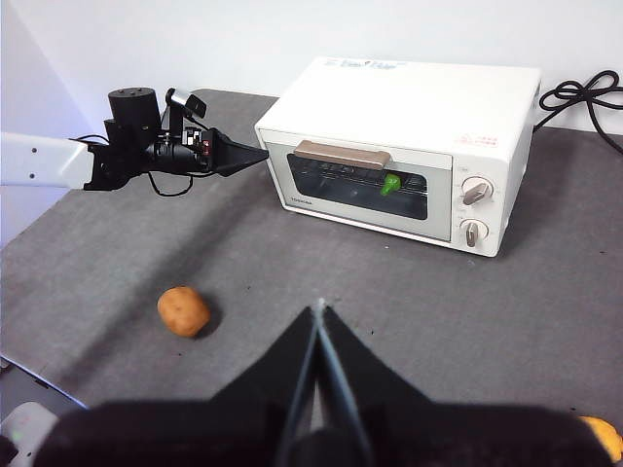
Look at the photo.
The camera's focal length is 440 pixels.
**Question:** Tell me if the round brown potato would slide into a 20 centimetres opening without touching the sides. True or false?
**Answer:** True

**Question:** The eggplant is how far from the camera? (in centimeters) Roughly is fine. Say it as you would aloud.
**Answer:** Sixty-two centimetres

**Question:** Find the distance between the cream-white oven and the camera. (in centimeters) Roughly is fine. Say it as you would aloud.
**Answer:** Sixty-three centimetres

